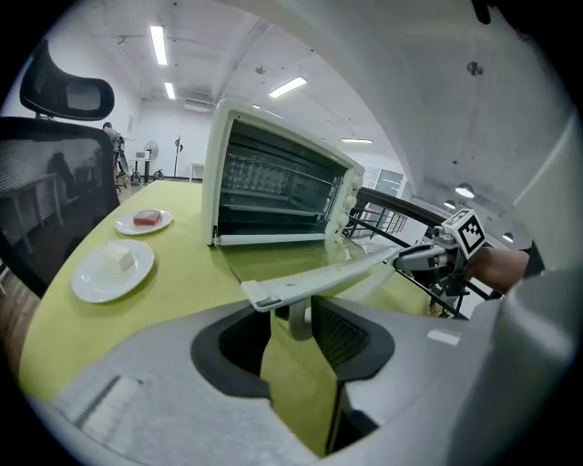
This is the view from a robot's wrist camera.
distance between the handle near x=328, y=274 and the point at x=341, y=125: 530 centimetres
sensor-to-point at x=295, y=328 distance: 10 centimetres
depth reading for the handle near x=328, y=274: 12 centimetres
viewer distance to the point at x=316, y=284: 10 centimetres
